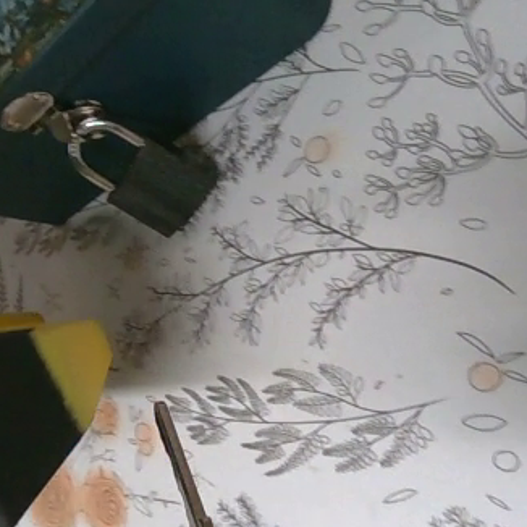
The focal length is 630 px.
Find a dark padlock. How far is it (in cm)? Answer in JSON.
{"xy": [164, 186], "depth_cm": 22.6}
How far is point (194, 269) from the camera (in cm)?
24.2
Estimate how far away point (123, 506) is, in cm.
26.7
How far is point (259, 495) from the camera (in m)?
0.22
